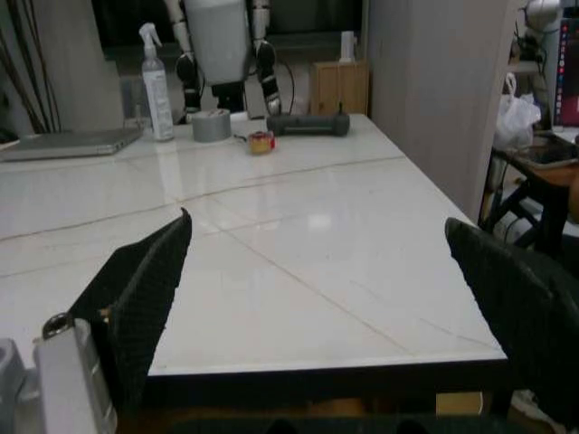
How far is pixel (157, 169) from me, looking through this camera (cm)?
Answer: Approximately 63.7cm
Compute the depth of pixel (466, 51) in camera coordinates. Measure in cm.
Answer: Approximately 76.6cm
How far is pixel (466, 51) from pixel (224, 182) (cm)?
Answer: Approximately 68.5cm
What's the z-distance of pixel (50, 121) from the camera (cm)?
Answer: Approximately 245.2cm
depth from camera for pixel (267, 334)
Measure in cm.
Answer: Approximately 26.6cm
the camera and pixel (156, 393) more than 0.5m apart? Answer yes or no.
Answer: No
